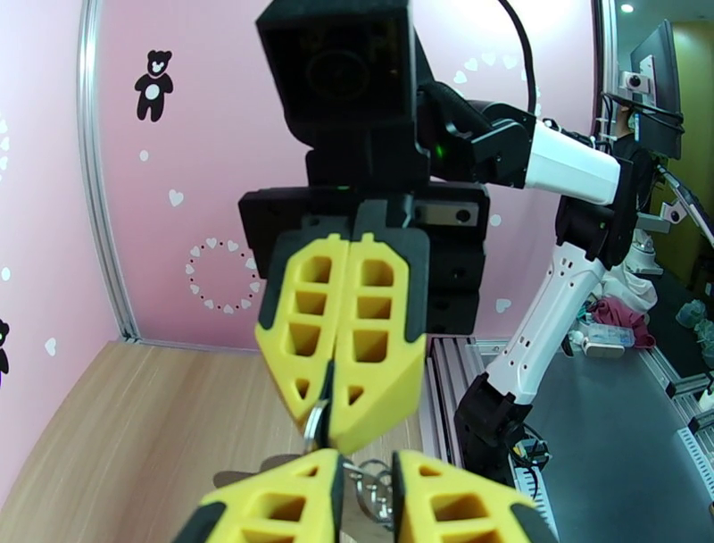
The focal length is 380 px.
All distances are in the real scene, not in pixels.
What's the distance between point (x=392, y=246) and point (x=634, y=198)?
roughly 37.7 cm
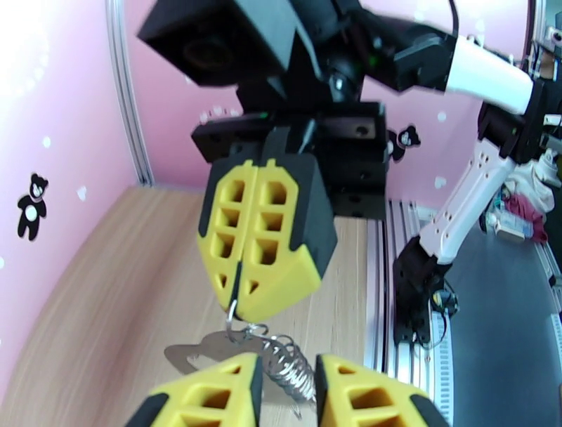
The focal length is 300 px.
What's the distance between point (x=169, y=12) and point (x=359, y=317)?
roughly 52.4 cm
